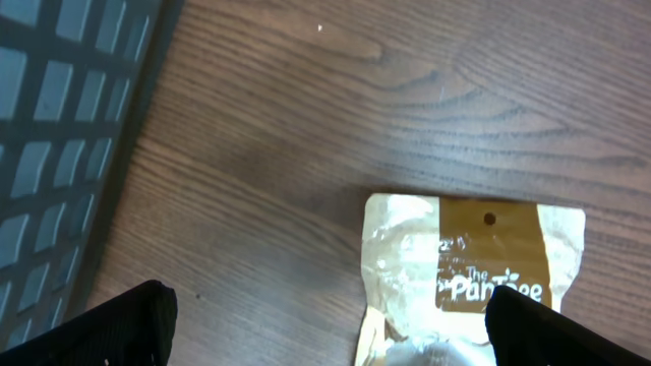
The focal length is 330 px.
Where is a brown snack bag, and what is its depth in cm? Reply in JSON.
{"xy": [451, 247], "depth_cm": 18.8}
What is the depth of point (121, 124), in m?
0.201
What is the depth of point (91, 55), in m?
0.154
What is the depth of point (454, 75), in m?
0.219
